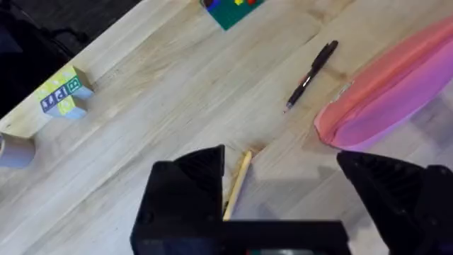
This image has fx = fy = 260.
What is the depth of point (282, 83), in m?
0.422
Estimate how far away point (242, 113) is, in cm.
42.3
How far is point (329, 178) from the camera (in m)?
0.371
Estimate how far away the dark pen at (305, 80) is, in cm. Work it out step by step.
Actual size ≈ 14.1 cm
Endpoints: (284, 111), (335, 40)
Size in the image = √((335 − 284)² + (111 − 40)²) = 87 px
Depth = focal length × actual size / size in the image = 260 × 14.1 / 87 = 42.1 cm
